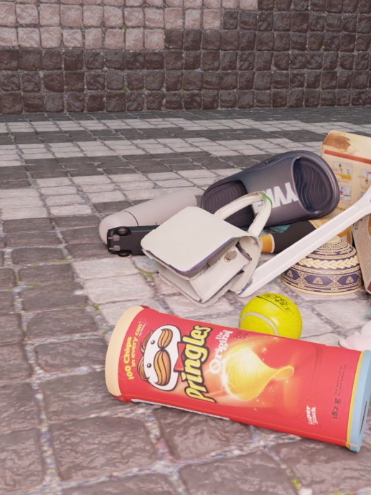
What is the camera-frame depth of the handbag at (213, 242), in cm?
86.5
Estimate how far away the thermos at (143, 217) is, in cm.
109.2
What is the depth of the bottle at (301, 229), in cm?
97.1
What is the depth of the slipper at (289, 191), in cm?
101.5
